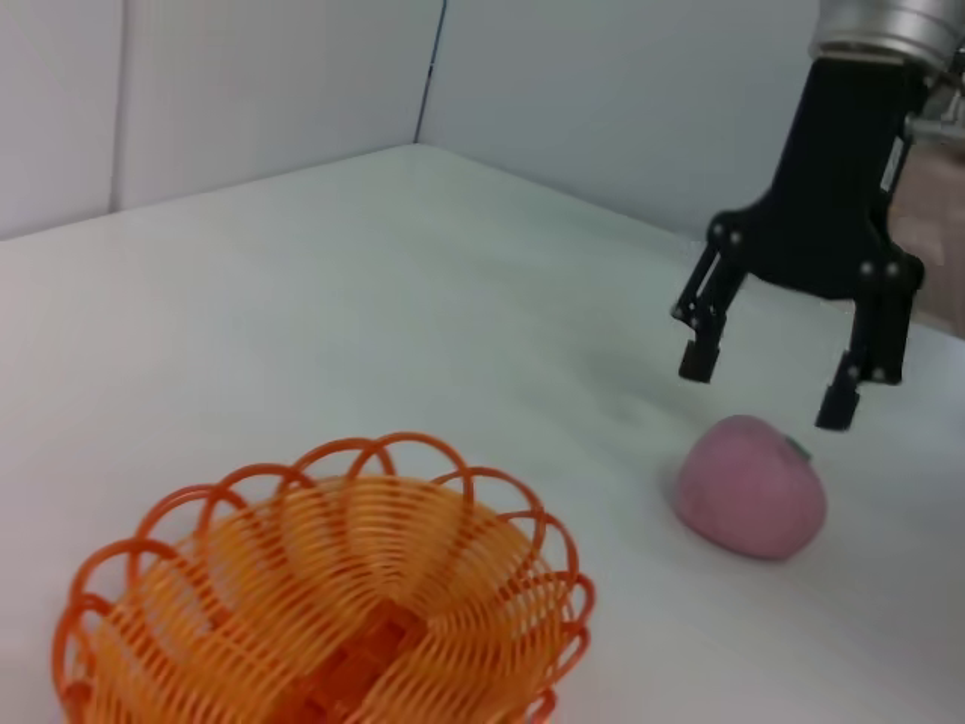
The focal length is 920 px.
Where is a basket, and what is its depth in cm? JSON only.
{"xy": [324, 610], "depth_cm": 29.7}
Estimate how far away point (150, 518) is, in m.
0.266
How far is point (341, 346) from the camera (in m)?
0.471
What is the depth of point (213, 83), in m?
0.578
